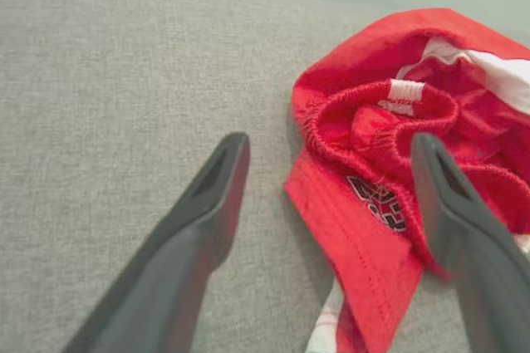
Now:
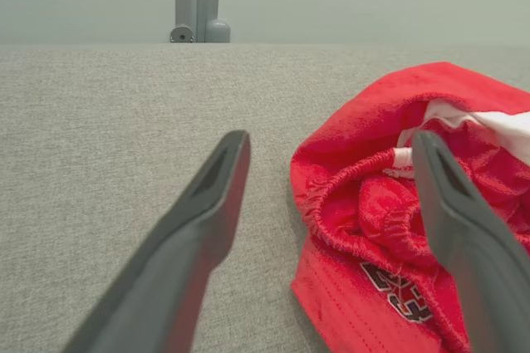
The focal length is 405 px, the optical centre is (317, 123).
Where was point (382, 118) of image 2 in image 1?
[384, 49]
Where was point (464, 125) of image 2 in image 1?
[458, 61]
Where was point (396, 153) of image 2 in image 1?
[393, 84]
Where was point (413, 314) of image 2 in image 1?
[389, 224]
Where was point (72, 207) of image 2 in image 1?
[89, 95]
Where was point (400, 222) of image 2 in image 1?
[388, 135]
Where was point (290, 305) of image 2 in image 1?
[280, 202]
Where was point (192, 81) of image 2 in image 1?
[207, 10]
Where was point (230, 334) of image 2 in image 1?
hidden
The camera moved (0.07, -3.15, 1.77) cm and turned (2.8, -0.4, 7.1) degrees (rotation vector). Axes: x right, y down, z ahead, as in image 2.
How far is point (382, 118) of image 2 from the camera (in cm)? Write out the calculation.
In image 1: (384, 49)
Lens distortion: small
Without the rotation = (384, 49) rotated by (-2.8, 0.4, -7.1) degrees = (378, 61)
Parallax in y = 61 − 118 = -57 px
Pixels from centre = 61 − 123 = -62 px
Depth = (focal length × move down − pixels from centre × move ahead) ÷ parallax = (405 × (-3.15) − (-62) × 1.77) ÷ (-57) = (-1275.75 − (-109.74)) ÷ (-57) = -1166.01 ÷ (-57) = 20.5 cm
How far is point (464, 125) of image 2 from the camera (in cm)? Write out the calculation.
In image 1: (458, 61)
Lens distortion: small
Without the rotation = (458, 61) rotated by (-2.8, 0.4, -7.1) degrees = (453, 64)
Parallax in y = 64 − 125 = -61 px
Pixels from centre = 64 − 123 = -59 px
Depth = (focal length × move down − pixels from centre × move ahead) ÷ parallax = (405 × (-3.15) − (-59) × 1.77) ÷ (-61) = (-1275.75 − (-104.43)) ÷ (-61) = -1171.32 ÷ (-61) = 19.2 cm
